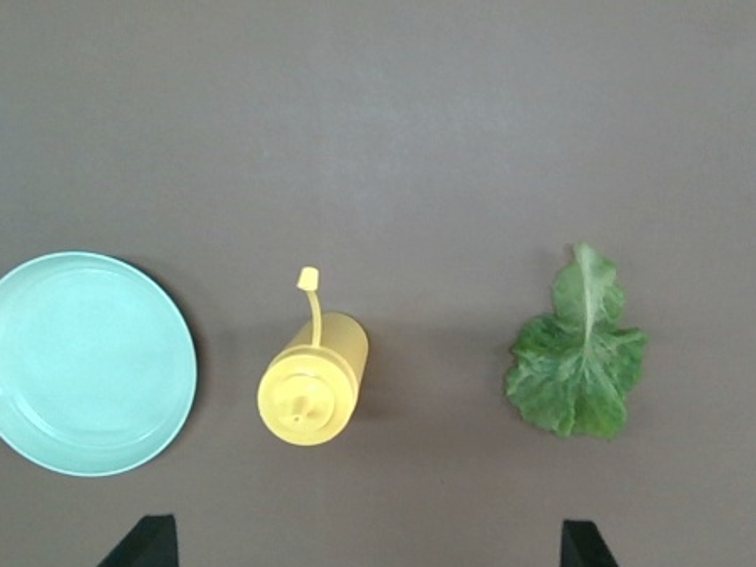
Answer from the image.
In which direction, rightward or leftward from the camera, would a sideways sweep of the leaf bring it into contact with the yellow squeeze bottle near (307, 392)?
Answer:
Leftward.
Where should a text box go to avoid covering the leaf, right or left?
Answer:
Left.
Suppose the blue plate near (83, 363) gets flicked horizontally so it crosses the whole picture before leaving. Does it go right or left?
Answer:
Right.
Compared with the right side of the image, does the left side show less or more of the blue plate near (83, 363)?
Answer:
More.
